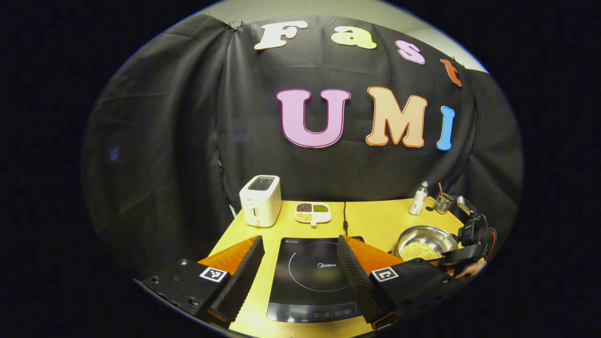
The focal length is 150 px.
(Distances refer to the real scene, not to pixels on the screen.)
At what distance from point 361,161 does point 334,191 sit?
8.02 inches

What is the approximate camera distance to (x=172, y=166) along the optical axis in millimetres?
417

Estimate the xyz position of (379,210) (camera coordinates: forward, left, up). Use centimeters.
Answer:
(61.8, -37.2, -20.8)

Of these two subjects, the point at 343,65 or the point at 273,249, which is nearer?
the point at 273,249

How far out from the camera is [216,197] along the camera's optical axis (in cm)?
69.2

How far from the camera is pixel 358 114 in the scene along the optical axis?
54.4cm

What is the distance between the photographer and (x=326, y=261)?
0.325 meters

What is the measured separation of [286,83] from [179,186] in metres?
0.666

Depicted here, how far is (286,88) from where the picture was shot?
55.2cm

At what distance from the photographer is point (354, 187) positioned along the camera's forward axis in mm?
673

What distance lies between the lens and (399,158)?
23.37 inches

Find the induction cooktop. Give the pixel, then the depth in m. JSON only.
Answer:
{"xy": [313, 281], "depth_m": 0.259}

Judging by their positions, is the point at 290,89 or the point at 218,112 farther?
the point at 218,112

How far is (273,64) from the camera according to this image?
1.689 feet

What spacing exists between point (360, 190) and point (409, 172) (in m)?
0.288

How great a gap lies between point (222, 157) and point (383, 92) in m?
0.831

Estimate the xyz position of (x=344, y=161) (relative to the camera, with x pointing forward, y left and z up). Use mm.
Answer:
(630, -191, 48)

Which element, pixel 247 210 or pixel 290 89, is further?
pixel 290 89
